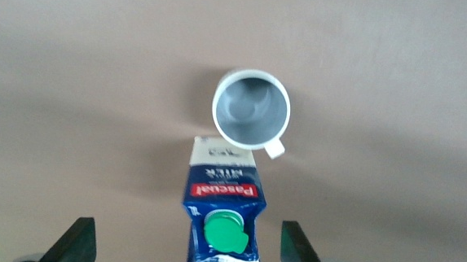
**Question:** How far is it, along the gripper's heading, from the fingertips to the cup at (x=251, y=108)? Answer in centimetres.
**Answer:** ~26.9 cm

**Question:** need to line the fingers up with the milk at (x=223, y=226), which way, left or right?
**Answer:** Right

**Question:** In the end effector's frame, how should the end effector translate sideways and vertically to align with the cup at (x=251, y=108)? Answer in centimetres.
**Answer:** 6.7 cm to the right, then 5.2 cm up

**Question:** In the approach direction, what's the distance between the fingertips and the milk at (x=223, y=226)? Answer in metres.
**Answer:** ~0.088 m

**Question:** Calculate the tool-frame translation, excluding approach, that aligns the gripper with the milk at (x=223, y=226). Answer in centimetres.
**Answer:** 2.2 cm to the right, then 3.3 cm down

